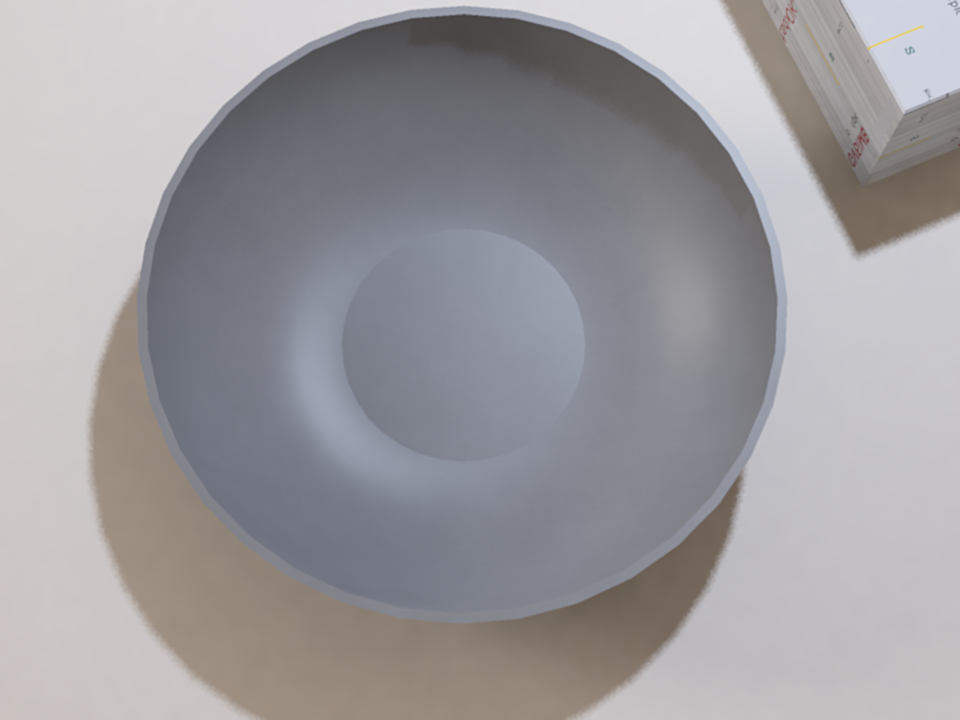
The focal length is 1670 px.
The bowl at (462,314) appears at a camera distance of 0.554 metres.
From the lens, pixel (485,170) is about 0.564 metres away.
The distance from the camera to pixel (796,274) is 0.563 metres.
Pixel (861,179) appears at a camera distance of 0.569 metres.
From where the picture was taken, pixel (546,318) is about 0.554 metres away.
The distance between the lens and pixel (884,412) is 0.549 metres.
